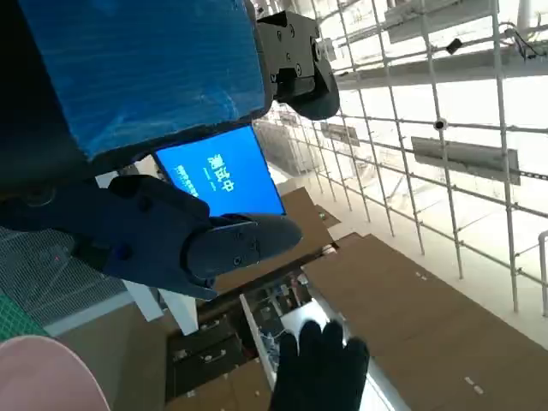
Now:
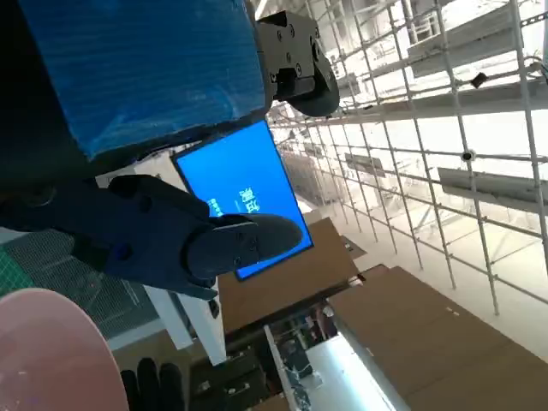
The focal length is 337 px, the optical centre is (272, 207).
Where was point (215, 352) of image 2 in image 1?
[188, 324]
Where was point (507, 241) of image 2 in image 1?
[473, 209]
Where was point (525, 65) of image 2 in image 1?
[499, 31]
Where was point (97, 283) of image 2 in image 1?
[62, 256]
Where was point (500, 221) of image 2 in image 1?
[468, 189]
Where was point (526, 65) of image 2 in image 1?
[500, 31]
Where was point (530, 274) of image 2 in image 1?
[493, 239]
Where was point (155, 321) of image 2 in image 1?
[123, 294]
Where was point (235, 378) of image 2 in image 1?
[210, 346]
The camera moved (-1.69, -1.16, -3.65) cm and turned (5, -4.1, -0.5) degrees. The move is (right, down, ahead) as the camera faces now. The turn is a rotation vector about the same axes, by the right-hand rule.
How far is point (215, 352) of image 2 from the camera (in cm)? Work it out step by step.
Match in image 1: (188, 324)
Lens distortion: small
With the camera's turn undone = (188, 324) rotated by (-5, 4.1, 0.5) degrees = (210, 355)
Parallax in x = 210 - 215 = -5 px, too small to triangulate
Depth ~ 116.5 cm
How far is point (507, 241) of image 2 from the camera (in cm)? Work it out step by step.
Match in image 1: (473, 209)
Lens distortion: small
With the camera's turn undone = (473, 209) rotated by (-5, 4.1, 0.5) degrees = (508, 241)
Parallax in x = 508 - 507 = 1 px, too small to triangulate
Depth ~ 307.5 cm
